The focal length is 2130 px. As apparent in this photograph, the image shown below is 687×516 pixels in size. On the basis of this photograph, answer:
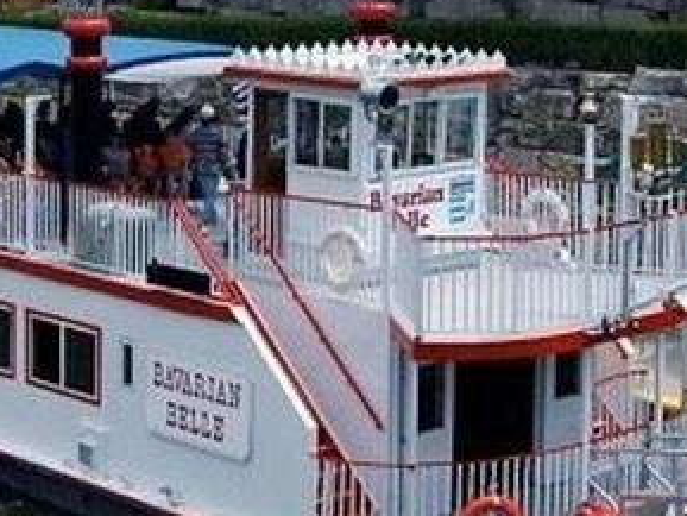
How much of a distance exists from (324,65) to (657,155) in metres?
7.34

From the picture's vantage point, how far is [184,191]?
72.5ft

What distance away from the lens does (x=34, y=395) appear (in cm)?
2181

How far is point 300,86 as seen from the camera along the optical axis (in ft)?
64.6

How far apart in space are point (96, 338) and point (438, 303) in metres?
4.24

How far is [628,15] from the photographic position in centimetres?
3575

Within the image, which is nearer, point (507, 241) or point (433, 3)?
point (507, 241)

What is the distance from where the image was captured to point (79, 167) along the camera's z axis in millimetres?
21542

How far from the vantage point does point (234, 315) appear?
19303 millimetres

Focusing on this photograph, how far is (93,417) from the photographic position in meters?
21.0

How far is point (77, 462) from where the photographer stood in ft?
69.7

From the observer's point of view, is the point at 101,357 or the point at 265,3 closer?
the point at 101,357

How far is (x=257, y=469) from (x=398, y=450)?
137 centimetres

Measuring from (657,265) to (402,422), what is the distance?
2795mm

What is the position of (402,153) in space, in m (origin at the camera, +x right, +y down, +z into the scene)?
(0.55, -0.97, 19.72)

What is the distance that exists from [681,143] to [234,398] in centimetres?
984

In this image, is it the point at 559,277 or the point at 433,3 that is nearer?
the point at 559,277

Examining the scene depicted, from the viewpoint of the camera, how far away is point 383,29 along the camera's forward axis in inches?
822

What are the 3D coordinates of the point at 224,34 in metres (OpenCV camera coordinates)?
(-2.23, -4.19, 39.85)

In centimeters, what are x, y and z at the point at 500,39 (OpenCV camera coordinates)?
(258, -359, 3496)

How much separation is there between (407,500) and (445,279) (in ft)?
6.34
